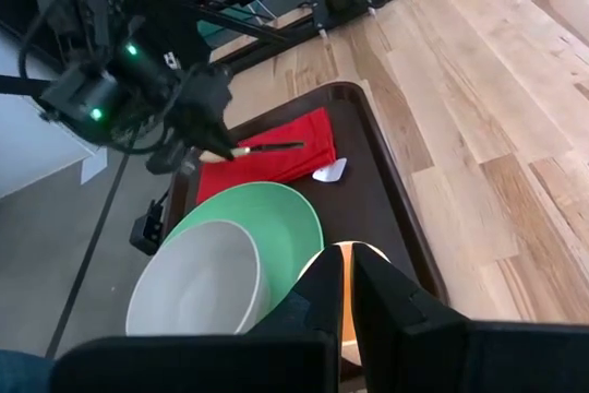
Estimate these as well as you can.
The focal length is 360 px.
Q: Estimate the distance between the fingertips and the tray at (362, 206).
A: 12.9 inches
